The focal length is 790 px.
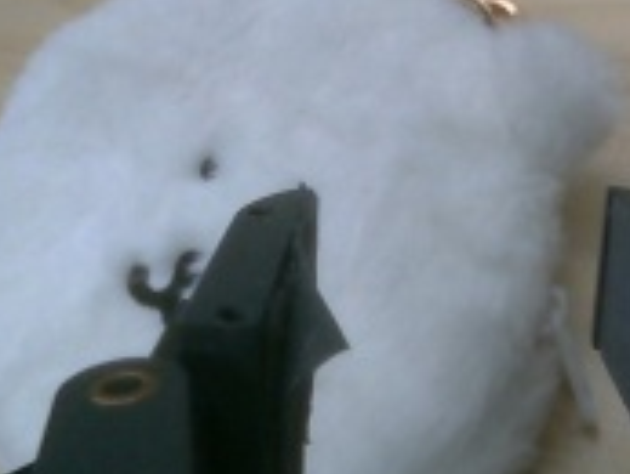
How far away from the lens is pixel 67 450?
6.3cm

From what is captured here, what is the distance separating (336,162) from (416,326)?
35mm

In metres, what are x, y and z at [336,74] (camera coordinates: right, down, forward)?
(0.005, -0.033, 0.160)

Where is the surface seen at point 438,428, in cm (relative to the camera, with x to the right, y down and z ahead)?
(2.0, 3.1, 12.9)

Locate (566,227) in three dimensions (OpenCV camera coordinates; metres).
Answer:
(0.051, -0.002, 0.155)

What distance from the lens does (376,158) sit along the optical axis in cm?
14.5

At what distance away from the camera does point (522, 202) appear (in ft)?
0.451

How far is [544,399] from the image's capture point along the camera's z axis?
5.55 inches

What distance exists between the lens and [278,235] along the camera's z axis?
94mm

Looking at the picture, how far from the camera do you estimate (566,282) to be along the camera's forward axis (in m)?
0.150

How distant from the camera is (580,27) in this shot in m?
0.172

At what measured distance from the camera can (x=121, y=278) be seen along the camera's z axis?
6.36 inches

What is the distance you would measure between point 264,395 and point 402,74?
9.3 centimetres

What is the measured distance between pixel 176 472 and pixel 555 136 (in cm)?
10.1

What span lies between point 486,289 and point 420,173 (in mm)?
25

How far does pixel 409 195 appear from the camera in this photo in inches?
5.54
